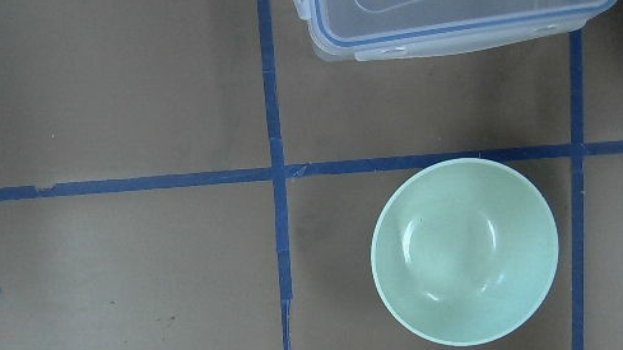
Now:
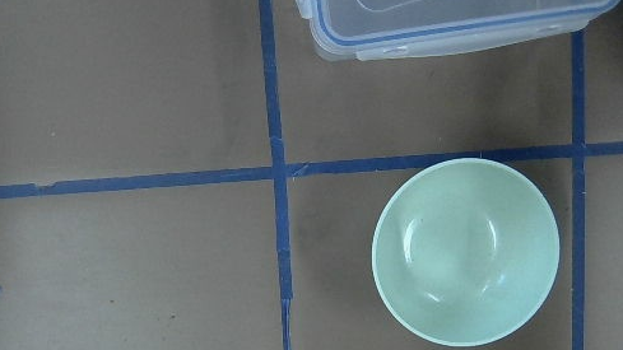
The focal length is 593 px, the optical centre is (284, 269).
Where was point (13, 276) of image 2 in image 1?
[13, 278]
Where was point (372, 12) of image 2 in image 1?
[370, 12]
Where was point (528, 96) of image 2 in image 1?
[526, 95]
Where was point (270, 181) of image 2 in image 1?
[270, 182]
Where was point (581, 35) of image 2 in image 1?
[579, 34]
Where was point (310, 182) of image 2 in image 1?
[309, 183]
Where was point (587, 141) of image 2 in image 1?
[586, 141]
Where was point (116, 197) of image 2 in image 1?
[116, 199]
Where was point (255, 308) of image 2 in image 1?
[255, 309]
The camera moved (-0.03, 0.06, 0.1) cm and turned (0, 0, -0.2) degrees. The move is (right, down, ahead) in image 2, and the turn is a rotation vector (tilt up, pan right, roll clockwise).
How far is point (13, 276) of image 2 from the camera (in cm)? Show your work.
Match in image 1: (13, 278)
Lens distortion: small
Without the rotation = (13, 278) rotated by (0, 0, 0.2) degrees = (13, 277)
Parallax in y = 277 − 276 = 1 px, too small to triangulate
Depth by eye ≈ 47.2 cm
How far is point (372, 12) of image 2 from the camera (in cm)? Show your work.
Match in image 1: (370, 12)
Lens distortion: small
Without the rotation = (370, 12) rotated by (0, 0, 0.2) degrees = (371, 12)
Parallax in x = 371 − 372 = -1 px, too small to triangulate
Depth by eye ≈ 38.2 cm
